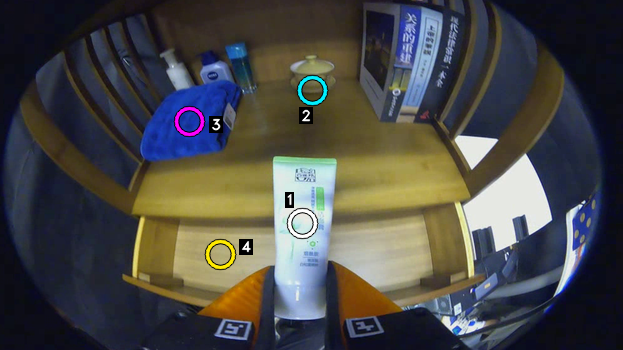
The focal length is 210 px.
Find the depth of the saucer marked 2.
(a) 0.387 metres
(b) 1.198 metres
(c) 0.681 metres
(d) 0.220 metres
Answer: (a) 0.387 metres
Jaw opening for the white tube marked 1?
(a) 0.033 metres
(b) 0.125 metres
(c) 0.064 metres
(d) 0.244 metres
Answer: (a) 0.033 metres
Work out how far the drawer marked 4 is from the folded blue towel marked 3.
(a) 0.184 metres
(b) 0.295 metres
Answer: (b) 0.295 metres
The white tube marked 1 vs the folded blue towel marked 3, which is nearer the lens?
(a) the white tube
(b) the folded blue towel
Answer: (a) the white tube
